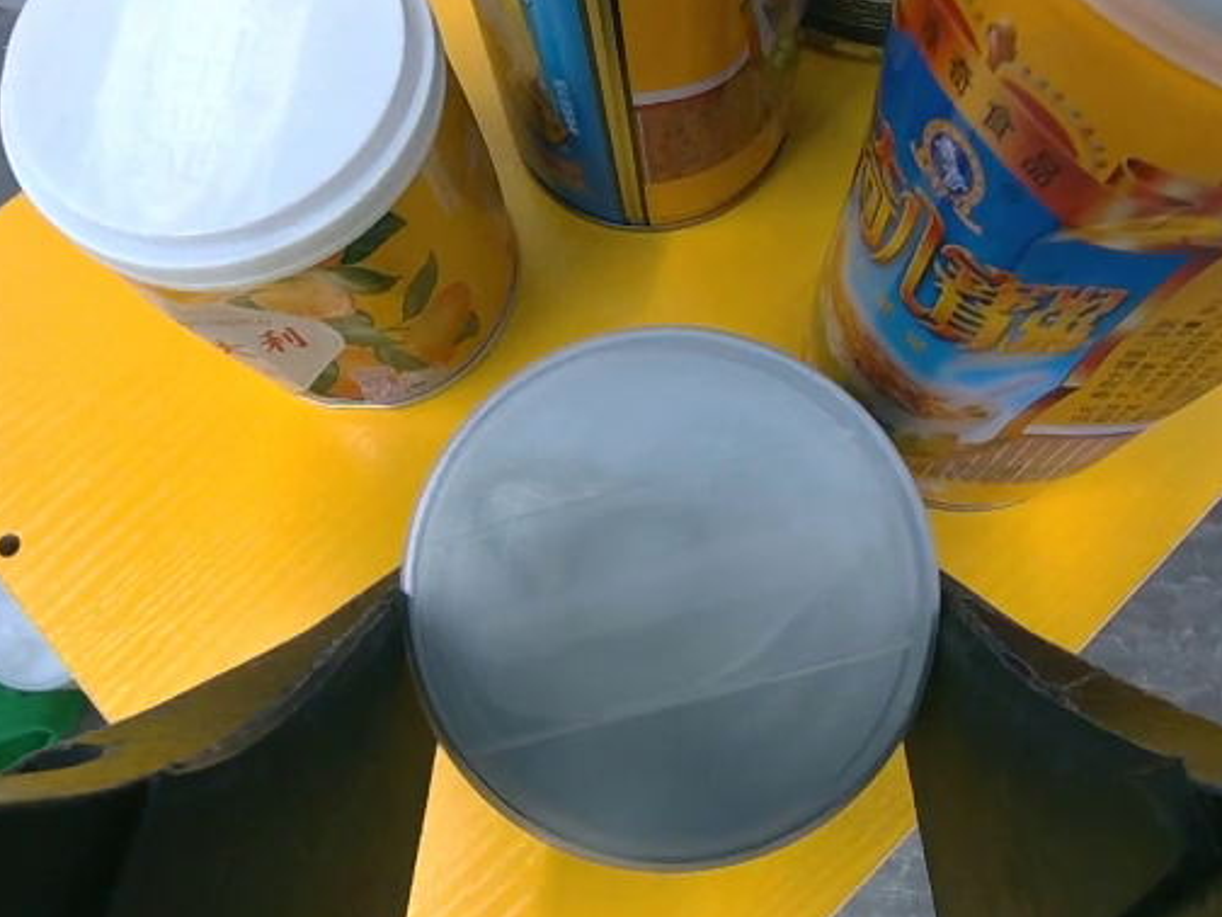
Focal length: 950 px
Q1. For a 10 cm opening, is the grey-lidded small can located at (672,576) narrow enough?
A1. Yes

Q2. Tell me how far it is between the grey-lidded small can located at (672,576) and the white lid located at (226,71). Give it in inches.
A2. That's roughly 3.9 in.

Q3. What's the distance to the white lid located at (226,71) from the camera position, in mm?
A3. About 137 mm.

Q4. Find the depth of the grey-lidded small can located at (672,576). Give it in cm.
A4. Its depth is about 11.8 cm.

